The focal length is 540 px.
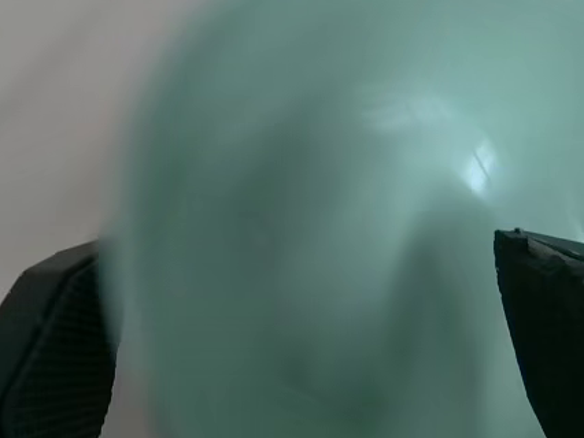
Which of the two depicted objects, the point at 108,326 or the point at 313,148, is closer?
the point at 108,326

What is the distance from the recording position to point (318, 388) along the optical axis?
0.108 metres

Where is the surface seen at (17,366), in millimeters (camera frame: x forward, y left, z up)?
(61, 32, -17)

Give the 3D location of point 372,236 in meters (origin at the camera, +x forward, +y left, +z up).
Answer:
(0.120, -0.017, -0.004)

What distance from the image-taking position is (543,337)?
0.085 metres

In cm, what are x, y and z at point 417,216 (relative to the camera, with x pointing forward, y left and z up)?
(12.2, -2.8, 0.1)

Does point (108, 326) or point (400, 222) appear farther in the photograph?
point (400, 222)

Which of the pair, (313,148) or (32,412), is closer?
(32,412)

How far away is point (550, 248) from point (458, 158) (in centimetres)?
4.3

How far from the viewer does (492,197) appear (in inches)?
4.94

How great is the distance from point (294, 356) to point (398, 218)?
38 mm

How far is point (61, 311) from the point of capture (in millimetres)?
70

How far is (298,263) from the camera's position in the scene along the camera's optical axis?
4.60 inches

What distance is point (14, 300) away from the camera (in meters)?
0.070

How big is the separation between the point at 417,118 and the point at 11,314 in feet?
0.303

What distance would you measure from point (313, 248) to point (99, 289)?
2.01 inches

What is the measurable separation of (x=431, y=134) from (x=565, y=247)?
1.87 inches

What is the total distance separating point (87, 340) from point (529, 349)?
69mm

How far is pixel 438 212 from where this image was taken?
12.3 cm

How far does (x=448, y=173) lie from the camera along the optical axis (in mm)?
126

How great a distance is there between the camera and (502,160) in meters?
0.127
